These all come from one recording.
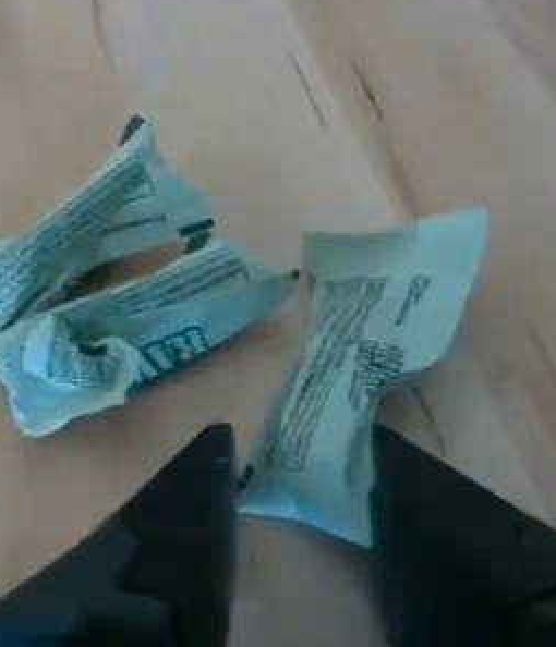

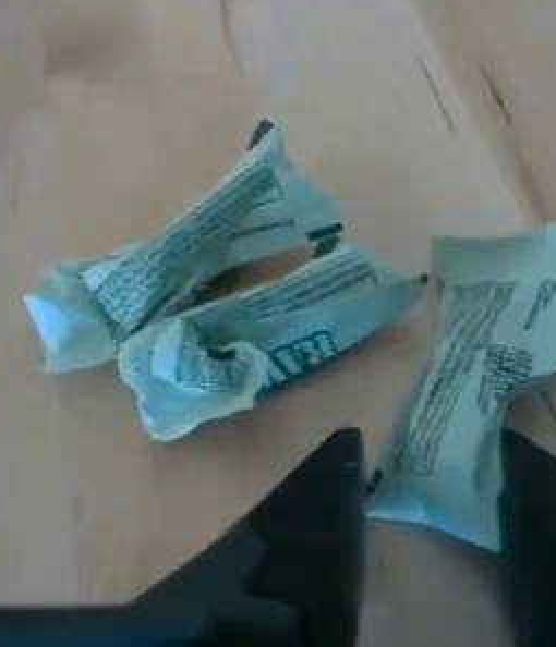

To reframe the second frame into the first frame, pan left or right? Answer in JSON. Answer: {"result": "right"}
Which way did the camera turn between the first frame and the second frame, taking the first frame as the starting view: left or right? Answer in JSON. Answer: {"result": "left"}
